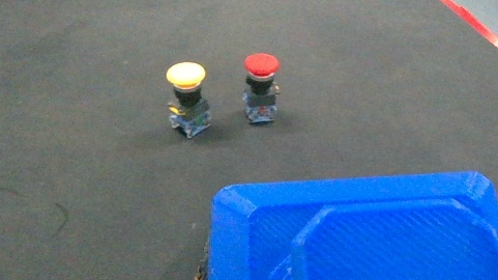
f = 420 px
Query: How much jaw opening does the red-capped push button require? Roughly is fine. Write numbers in words.
Result: four centimetres
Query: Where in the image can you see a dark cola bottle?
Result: no dark cola bottle visible
